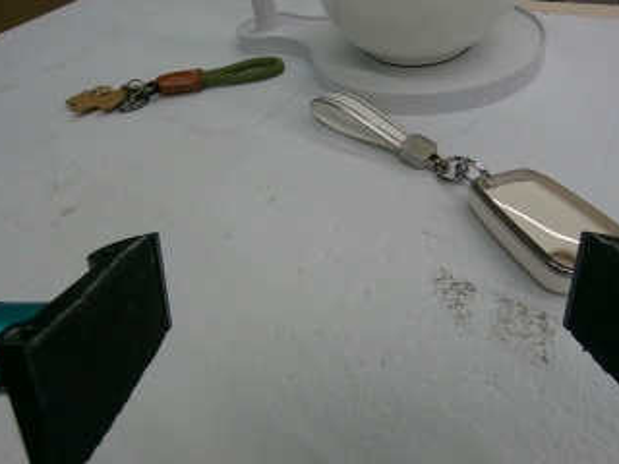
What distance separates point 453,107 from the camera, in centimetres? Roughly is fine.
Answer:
26 cm.
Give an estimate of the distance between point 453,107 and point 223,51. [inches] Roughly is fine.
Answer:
9 in.
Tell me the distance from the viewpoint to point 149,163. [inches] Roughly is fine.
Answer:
11 in.
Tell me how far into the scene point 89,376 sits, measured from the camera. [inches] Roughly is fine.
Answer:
3 in.
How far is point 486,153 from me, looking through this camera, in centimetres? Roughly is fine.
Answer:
23 cm.
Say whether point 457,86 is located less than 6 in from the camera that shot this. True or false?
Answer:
False.
